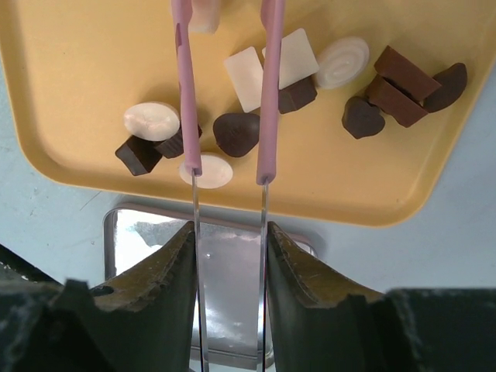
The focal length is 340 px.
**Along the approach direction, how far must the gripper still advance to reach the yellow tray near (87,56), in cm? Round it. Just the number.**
13

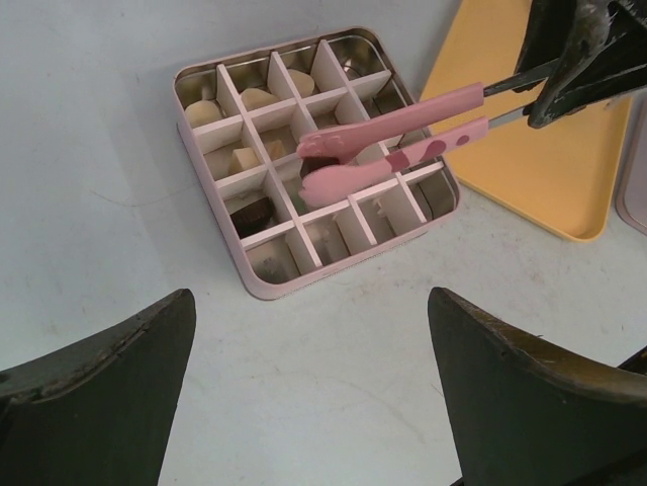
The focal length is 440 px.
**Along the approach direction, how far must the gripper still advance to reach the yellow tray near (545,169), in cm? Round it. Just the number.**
26

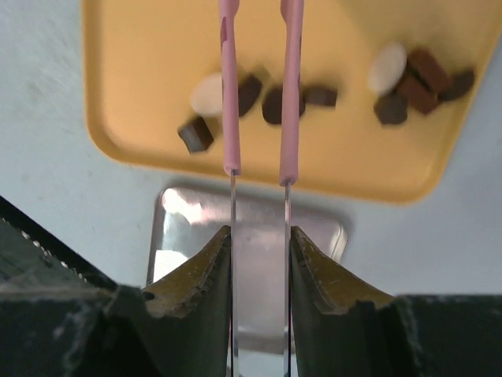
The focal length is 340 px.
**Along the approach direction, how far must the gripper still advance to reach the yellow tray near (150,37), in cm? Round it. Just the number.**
18

